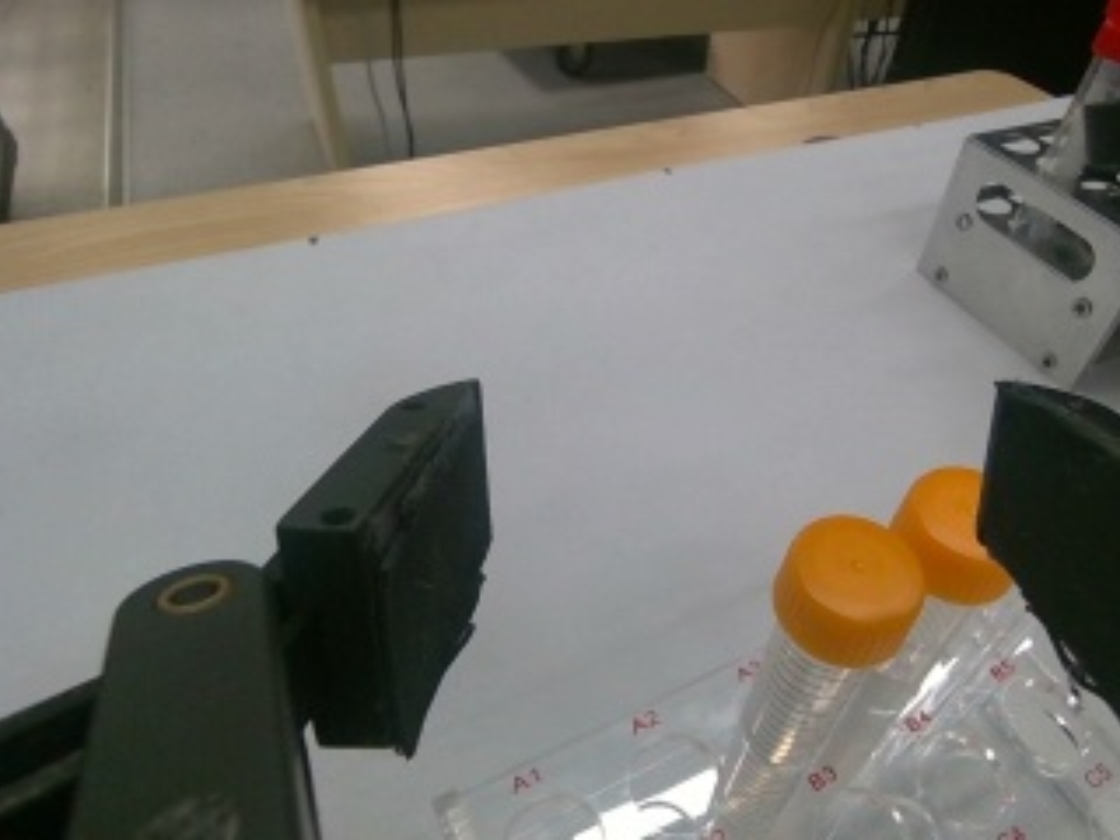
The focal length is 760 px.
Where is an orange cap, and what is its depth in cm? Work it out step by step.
Position in the image: (852, 586)
Opposite edges: (815, 657), (881, 525)
Size in the image = sqrt((881 - 815)^2 + (657 - 525)^2) = 148 px
Actual size: about 2.2 cm
Distance from the camera = focal length * actual size / size in the image = 760 * 2.2 / 148 = 11.3 cm
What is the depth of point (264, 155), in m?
1.82
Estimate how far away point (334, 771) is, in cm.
19.8
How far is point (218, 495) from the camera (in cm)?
25.8
